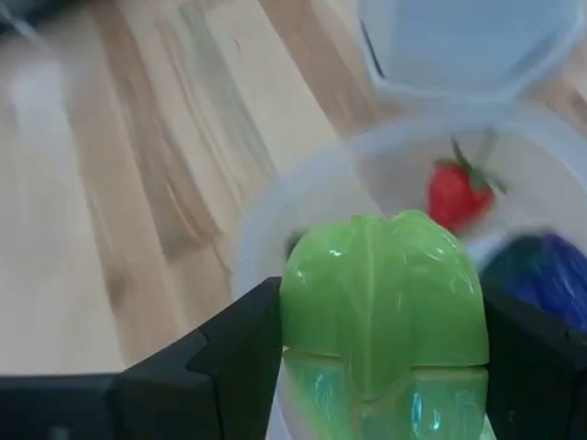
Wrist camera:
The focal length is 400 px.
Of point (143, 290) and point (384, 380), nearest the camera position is point (384, 380).
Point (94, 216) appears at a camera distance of 28.8cm.
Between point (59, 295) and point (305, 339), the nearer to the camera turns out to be point (305, 339).
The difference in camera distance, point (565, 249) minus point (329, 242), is 5.3cm.
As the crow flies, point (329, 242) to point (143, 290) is 19.9cm.
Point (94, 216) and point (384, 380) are 26.3cm apart.
